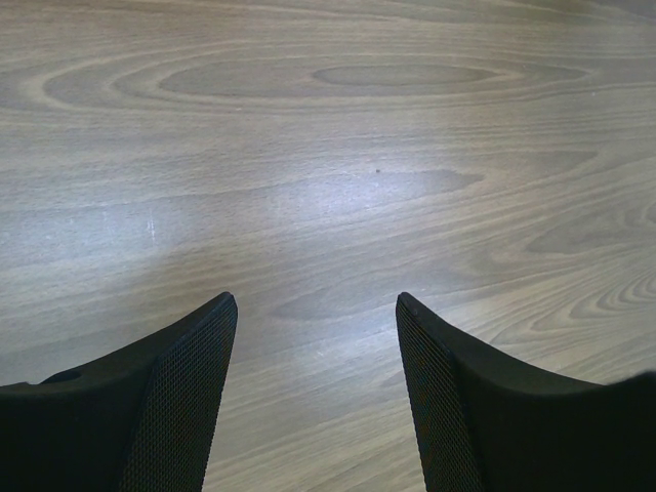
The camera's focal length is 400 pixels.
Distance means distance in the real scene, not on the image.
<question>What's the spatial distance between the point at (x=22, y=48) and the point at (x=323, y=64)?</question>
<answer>The actual distance between the point at (x=22, y=48) and the point at (x=323, y=64) is close to 16.8 centimetres.</answer>
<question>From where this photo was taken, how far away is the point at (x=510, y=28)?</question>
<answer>The camera sees the point at (x=510, y=28) at a depth of 32.6 centimetres.</answer>
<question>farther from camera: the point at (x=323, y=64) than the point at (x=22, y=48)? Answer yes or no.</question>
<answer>yes</answer>
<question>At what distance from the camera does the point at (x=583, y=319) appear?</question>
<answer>The picture puts the point at (x=583, y=319) at a depth of 35.4 centimetres.</answer>
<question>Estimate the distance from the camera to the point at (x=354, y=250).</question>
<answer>In this image, the depth of the point at (x=354, y=250) is roughly 27.4 centimetres.</answer>
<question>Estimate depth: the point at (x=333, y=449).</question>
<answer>The range from the camera to the point at (x=333, y=449) is 26.8 centimetres.</answer>
